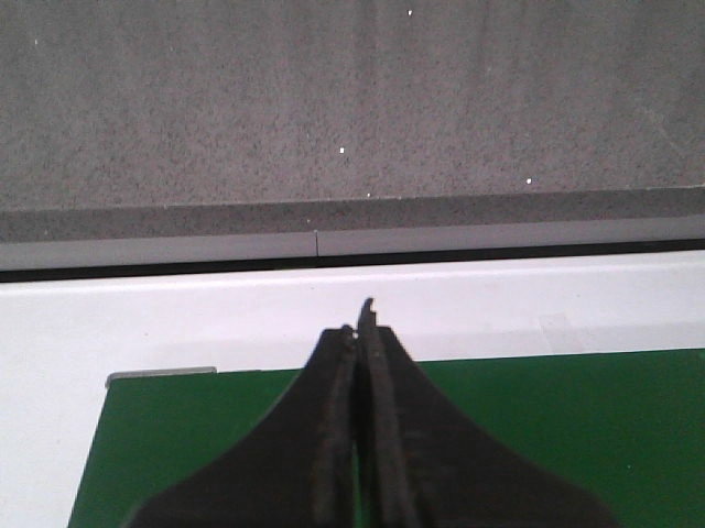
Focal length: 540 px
Prompt: What's the camera depth reading for the surface at (264,163)?
Response: It's about 21.4 inches away.

Prompt: Report the depth value at the surface at (392,74).
Response: 27.0 inches, roughly.

Prompt: For this image, determine the depth of the surface at (386,356).
Response: Maybe 4.0 inches.

